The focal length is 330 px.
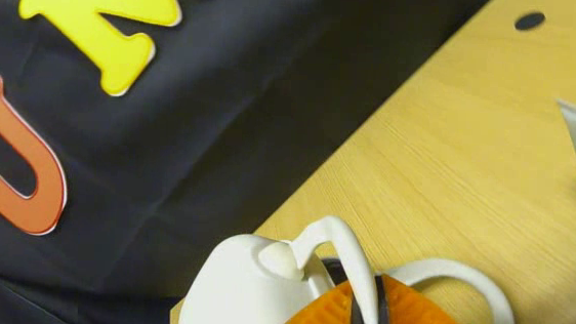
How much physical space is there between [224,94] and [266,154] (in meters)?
0.125

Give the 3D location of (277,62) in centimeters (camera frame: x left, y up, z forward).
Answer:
(2.0, 15.8, 44.2)

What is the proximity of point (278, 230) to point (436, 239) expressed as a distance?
29.2 centimetres

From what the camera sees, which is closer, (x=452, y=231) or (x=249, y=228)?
(x=452, y=231)

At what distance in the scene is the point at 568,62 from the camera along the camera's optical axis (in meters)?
0.257

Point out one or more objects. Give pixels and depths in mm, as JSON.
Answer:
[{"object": "thin white handle", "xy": [344, 248], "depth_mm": 132}]

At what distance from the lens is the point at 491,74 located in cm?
35.1

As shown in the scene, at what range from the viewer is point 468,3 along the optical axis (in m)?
0.424

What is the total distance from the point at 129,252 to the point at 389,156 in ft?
1.720

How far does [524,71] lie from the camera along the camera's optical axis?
30.9 centimetres

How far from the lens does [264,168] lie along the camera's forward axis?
526 millimetres

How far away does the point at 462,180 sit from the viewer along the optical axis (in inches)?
12.17

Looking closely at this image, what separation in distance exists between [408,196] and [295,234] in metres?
0.201

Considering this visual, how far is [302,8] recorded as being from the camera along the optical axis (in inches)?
15.99

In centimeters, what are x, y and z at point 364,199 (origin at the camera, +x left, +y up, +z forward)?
(-9.9, -5.7, 41.6)

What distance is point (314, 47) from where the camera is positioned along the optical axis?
0.437 m

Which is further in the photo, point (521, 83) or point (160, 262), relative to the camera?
point (160, 262)

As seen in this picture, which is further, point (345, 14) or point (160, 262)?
point (160, 262)
